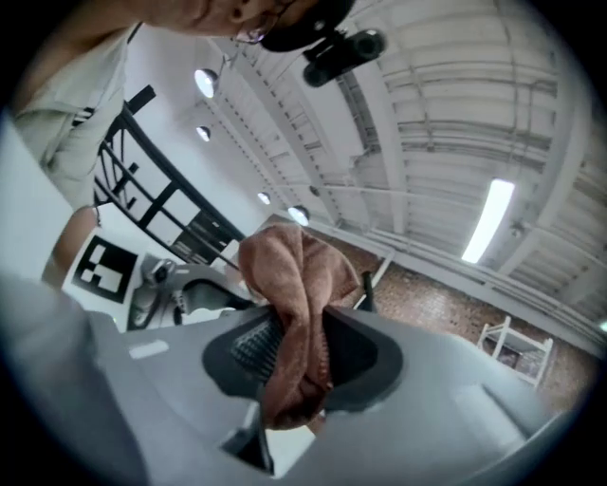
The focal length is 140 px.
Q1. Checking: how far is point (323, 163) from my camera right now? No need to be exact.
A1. Estimated at 281 cm.

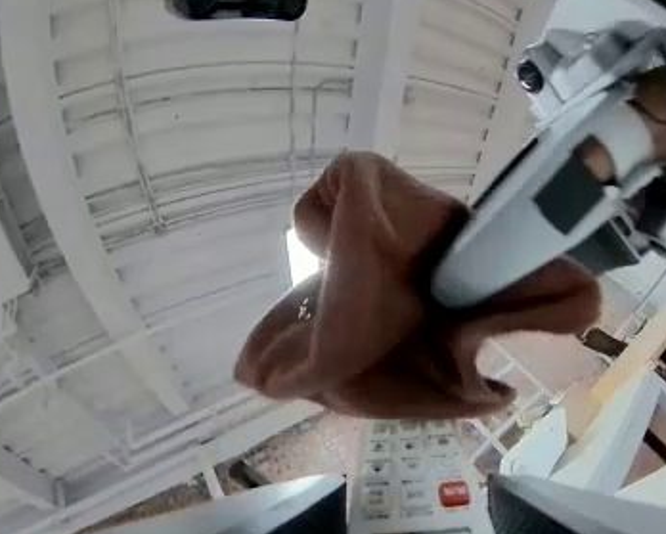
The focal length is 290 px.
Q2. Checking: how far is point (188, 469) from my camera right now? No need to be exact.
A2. Estimated at 227 cm.

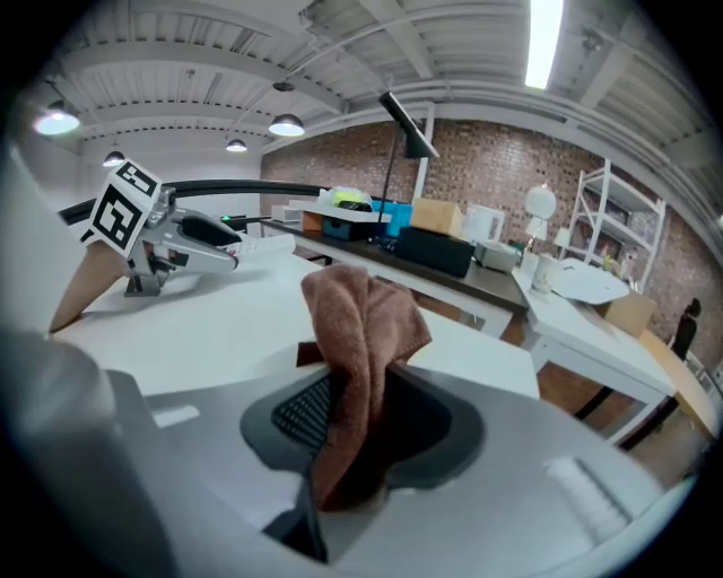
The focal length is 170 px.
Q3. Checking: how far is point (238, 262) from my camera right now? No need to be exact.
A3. Estimated at 20 cm.

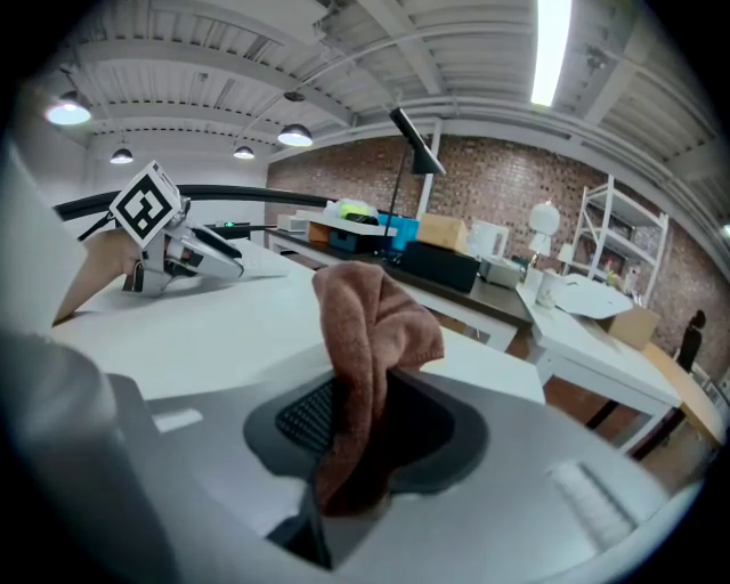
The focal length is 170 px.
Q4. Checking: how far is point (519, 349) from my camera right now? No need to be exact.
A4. Estimated at 135 cm.

